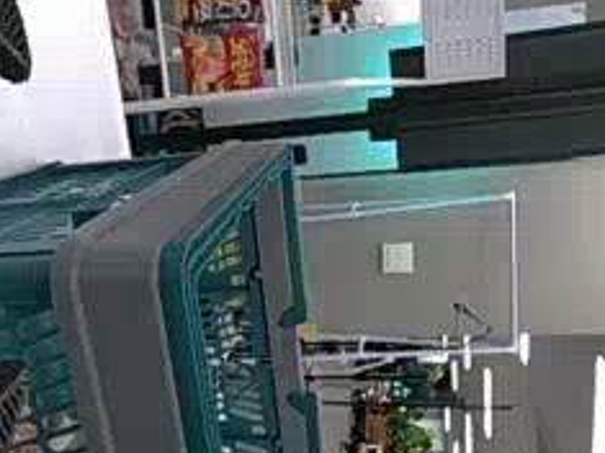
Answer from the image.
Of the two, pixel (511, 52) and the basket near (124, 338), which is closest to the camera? The basket near (124, 338)
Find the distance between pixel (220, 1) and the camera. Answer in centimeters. ~143.0 centimeters
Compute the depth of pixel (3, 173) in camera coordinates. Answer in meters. ~0.470 meters
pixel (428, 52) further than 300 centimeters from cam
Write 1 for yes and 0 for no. 0
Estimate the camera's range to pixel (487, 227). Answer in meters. ~2.269 meters
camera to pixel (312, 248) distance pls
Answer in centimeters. ~239.4 centimeters
